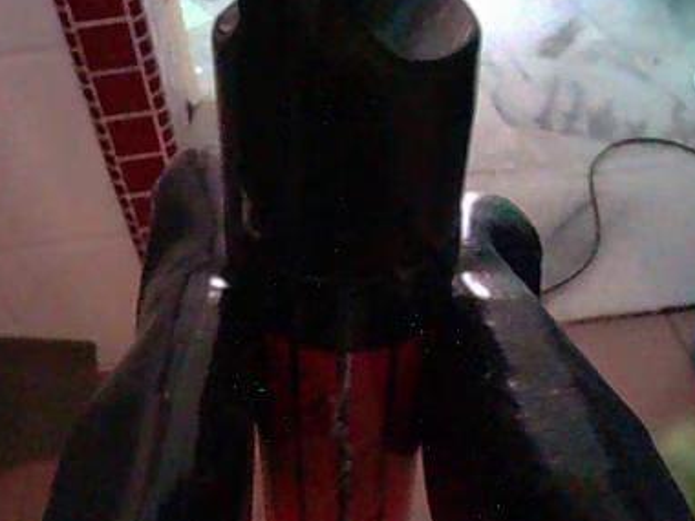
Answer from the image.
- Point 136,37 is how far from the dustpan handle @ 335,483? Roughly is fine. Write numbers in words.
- sixty centimetres
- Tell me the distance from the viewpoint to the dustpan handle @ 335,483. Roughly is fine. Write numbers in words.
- nine centimetres
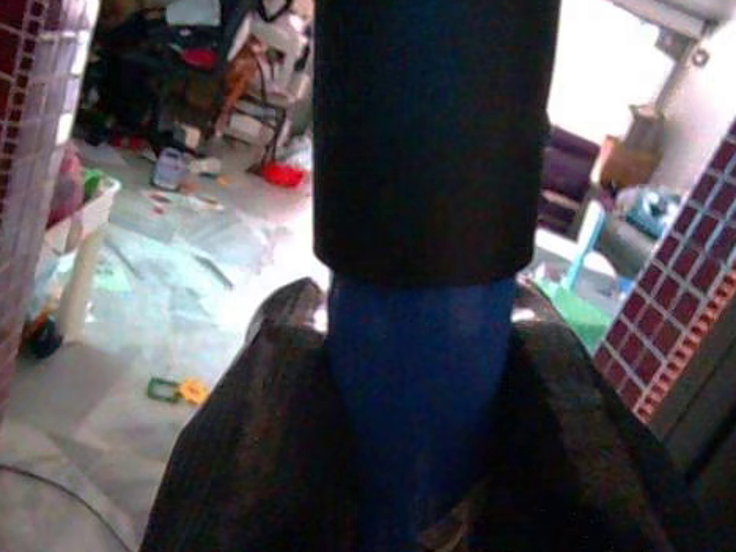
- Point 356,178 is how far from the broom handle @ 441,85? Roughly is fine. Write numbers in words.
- one centimetre
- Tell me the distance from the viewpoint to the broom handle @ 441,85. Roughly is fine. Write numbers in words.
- six centimetres
